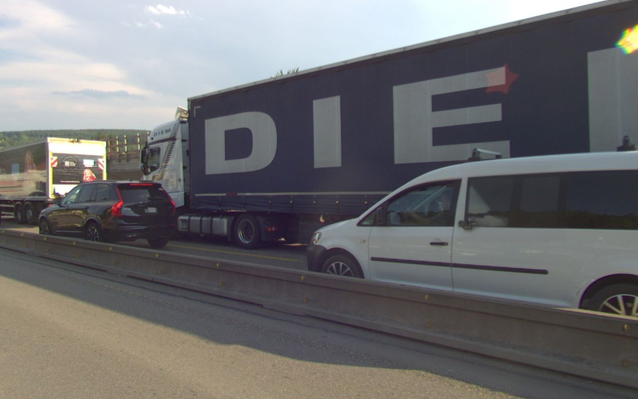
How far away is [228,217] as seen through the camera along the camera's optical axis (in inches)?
459

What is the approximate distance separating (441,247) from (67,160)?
1830cm

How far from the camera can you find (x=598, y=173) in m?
4.50

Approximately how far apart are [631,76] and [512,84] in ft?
4.90

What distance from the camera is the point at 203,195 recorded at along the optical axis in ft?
39.3

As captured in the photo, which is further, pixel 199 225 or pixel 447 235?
pixel 199 225

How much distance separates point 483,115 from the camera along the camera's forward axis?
7.81 metres

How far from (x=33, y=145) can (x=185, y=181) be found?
11196mm

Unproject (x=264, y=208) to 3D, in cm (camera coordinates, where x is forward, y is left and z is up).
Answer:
(1067, 133, -21)

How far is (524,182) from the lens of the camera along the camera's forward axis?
484cm

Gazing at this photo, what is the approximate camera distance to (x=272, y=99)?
1044cm

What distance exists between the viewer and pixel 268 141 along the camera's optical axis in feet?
34.8

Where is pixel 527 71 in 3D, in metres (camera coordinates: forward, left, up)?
(7.40, -3.26, 1.97)

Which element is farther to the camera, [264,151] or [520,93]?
[264,151]

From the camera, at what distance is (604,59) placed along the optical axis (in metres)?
6.85

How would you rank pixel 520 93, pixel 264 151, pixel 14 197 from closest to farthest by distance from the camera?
pixel 520 93 < pixel 264 151 < pixel 14 197

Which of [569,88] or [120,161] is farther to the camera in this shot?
[120,161]

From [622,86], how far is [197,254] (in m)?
8.48

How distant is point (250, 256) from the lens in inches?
397

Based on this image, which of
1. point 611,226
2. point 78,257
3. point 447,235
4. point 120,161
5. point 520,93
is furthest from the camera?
point 120,161

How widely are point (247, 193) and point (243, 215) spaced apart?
142cm

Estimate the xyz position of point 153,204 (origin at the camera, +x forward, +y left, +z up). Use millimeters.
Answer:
(9961, 3807, -113)

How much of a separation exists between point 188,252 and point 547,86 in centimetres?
818
